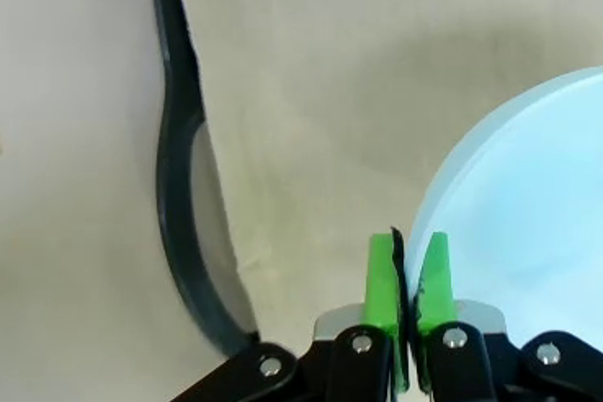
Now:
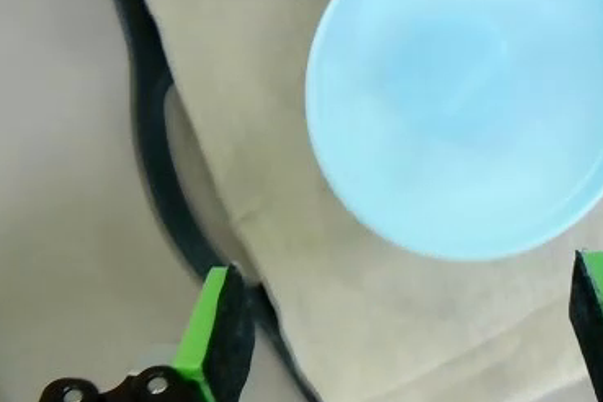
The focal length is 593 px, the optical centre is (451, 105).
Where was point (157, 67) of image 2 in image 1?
[191, 105]
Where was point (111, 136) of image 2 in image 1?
[131, 159]
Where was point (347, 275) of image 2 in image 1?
hidden
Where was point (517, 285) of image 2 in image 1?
hidden
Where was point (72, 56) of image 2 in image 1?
[104, 72]
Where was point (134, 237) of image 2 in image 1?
[136, 261]
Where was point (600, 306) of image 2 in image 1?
on the gripper
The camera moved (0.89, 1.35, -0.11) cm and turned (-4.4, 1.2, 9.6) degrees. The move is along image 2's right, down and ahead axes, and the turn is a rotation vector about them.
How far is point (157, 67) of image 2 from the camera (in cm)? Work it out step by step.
Match in image 1: (191, 105)
Lens distortion: too large to triangulate
Estimated depth: about 18.4 cm
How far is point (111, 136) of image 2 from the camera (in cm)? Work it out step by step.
Match in image 1: (131, 159)
Lens distortion: too large to triangulate
Estimated depth: about 20.4 cm
